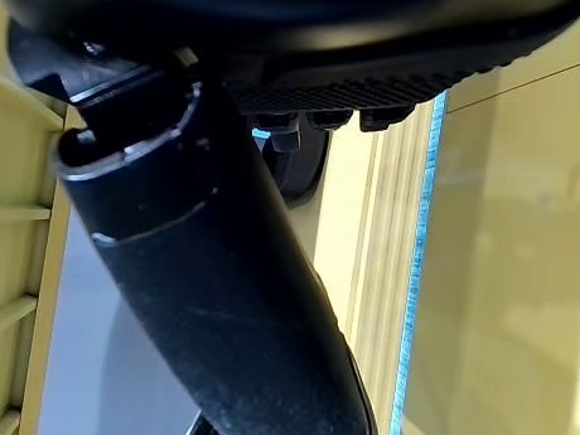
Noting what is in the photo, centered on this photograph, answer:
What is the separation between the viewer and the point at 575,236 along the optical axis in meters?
0.518

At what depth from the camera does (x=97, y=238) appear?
0.062 metres

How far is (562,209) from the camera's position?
0.540 m

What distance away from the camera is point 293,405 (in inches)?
3.12

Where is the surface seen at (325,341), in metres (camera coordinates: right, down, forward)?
(0.007, 0.025, 0.079)

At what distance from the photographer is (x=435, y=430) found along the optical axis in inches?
28.42

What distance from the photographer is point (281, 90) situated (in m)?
0.069

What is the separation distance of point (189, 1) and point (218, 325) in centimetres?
5.2

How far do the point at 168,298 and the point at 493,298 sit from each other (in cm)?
67.5

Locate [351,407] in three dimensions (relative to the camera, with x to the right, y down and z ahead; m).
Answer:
(0.014, 0.042, 0.086)

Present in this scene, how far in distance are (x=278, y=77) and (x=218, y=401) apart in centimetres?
6.4

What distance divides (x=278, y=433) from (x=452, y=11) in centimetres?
8.4

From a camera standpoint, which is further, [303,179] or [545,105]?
[545,105]

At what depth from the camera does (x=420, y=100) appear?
0.080 meters

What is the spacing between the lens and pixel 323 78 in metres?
0.066

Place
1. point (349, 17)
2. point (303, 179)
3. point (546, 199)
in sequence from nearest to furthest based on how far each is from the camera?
point (349, 17) < point (303, 179) < point (546, 199)

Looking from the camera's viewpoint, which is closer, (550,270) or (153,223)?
(153,223)

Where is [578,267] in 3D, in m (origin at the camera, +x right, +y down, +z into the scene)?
(0.378, 0.066, 0.510)

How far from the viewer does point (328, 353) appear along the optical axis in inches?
3.14

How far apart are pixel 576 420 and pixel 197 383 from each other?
23.60 inches

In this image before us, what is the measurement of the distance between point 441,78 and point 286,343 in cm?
5.7

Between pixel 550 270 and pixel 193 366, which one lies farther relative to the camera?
pixel 550 270

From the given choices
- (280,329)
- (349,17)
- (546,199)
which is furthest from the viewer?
(546,199)
